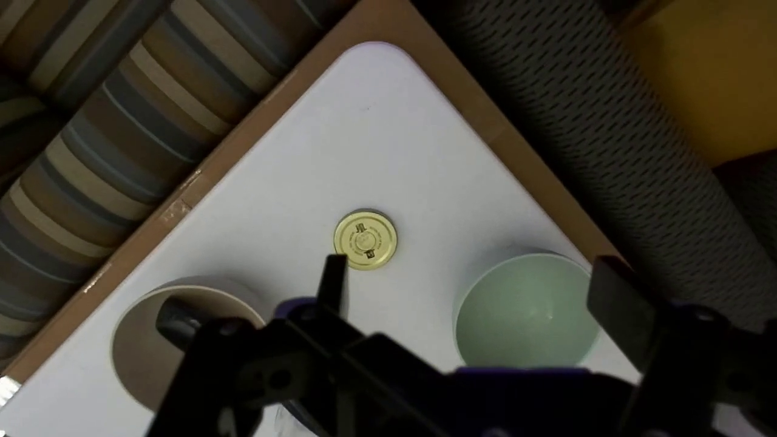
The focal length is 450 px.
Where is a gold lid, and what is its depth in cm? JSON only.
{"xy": [365, 232], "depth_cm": 45.6}
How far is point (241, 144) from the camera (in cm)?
46.1
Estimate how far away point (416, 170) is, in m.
0.449
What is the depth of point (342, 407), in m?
0.098
